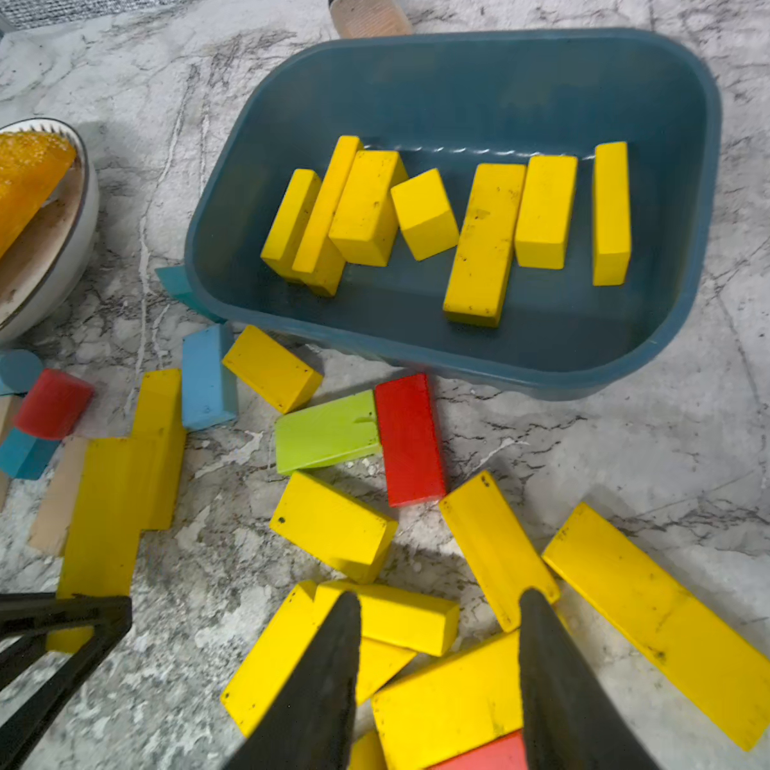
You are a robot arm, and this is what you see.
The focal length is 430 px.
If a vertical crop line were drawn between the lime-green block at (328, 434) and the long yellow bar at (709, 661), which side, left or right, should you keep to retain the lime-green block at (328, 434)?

Left

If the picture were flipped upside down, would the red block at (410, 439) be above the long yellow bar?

No

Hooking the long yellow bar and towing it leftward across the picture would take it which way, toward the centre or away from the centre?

Toward the centre

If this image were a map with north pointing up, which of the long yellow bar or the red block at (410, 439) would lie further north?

The red block

